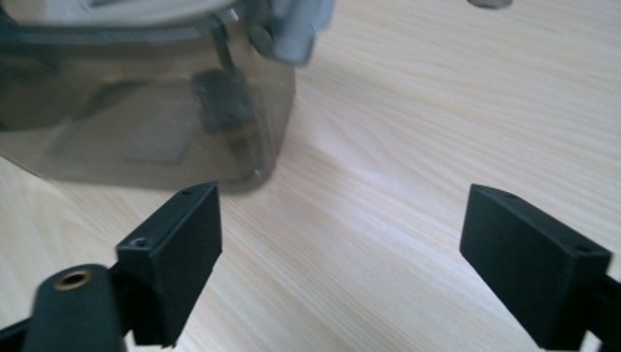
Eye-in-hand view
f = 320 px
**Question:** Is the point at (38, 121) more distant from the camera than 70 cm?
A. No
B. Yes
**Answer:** A.

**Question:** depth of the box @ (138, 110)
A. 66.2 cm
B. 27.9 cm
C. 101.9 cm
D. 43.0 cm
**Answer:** B.

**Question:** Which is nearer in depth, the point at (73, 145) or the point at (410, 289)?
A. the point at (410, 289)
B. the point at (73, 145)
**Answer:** A.

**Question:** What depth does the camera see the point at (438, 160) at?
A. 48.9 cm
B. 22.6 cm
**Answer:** B.

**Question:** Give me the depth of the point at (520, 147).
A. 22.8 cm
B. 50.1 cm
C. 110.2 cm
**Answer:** A.

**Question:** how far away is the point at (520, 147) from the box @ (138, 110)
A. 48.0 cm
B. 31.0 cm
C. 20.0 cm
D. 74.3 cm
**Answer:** B.

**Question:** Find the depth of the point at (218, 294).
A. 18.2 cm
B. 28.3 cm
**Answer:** A.

